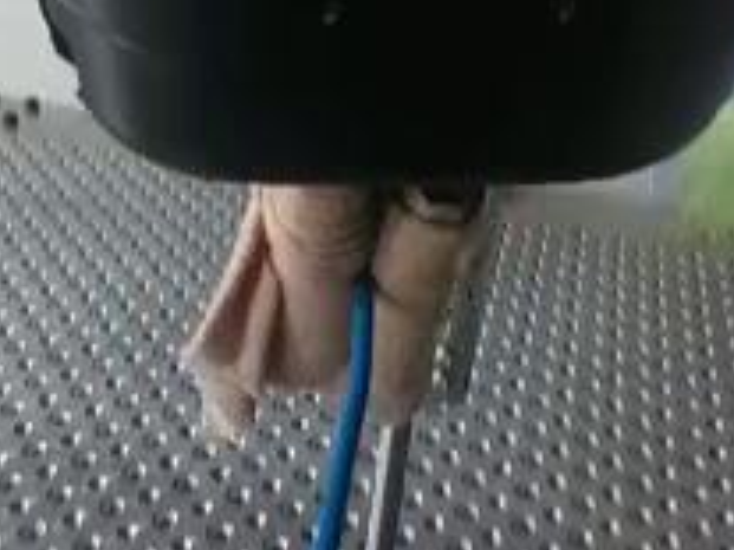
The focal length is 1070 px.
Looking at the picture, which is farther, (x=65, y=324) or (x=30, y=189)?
(x=30, y=189)

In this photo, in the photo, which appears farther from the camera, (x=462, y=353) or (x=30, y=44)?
(x=30, y=44)

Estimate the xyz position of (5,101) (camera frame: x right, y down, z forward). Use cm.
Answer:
(-23.8, -11.5, 69.7)

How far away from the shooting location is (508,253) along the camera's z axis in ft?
1.896

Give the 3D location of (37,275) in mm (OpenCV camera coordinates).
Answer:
(-159, 0, 509)

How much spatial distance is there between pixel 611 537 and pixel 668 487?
0.134 feet

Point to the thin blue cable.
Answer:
(331, 509)

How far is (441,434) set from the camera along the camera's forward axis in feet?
1.416

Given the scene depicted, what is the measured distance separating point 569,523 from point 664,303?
0.614 feet

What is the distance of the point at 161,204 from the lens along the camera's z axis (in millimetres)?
588

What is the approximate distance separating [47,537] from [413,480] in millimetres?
134

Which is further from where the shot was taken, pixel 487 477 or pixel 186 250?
pixel 186 250

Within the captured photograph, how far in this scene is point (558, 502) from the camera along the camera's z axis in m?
0.402

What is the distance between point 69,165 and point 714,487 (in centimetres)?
39.5

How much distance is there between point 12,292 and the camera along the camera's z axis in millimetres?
493

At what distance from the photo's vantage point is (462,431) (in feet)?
1.440

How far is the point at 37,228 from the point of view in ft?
1.800

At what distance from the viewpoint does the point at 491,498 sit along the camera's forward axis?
0.401 m
